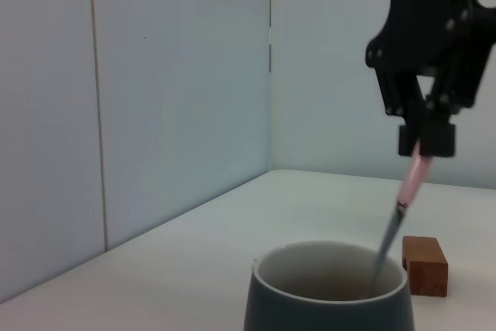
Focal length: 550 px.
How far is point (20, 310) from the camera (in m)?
0.43
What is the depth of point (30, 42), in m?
0.44
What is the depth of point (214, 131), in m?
0.72
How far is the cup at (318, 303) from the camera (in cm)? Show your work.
Actual size ≈ 7.7 cm
Opposite edges: (247, 303), (411, 303)
Apparent size = 411 - 247 = 164 px
Distance from the camera = focal length * actual size / apparent size = 550 * 7.7 / 164 = 25.8 cm
